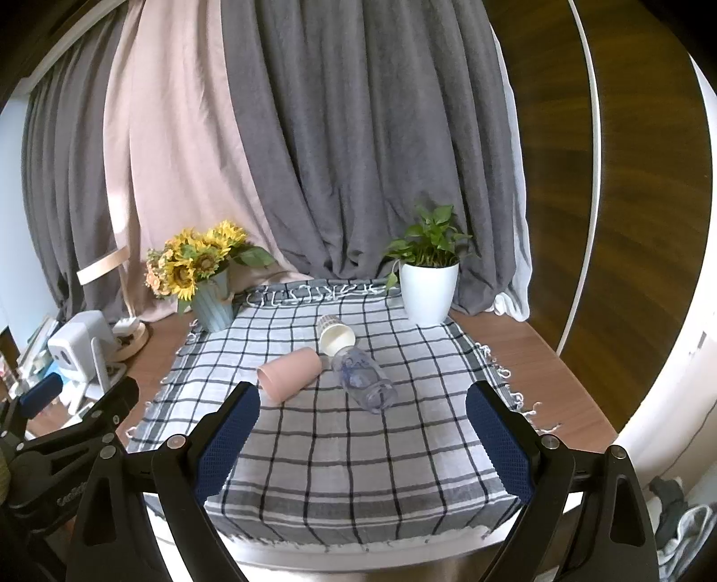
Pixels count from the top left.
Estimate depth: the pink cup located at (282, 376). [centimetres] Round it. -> About 43 cm.
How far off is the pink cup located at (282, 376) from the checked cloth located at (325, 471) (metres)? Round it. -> Roughly 0.17 m.
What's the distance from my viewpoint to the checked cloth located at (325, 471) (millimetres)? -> Estimated at 332 mm.
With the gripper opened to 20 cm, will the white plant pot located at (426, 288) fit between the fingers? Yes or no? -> Yes.
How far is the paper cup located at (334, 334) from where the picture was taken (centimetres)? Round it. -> About 54 cm.
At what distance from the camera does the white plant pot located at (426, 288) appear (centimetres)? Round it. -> Somewhere near 58 cm.
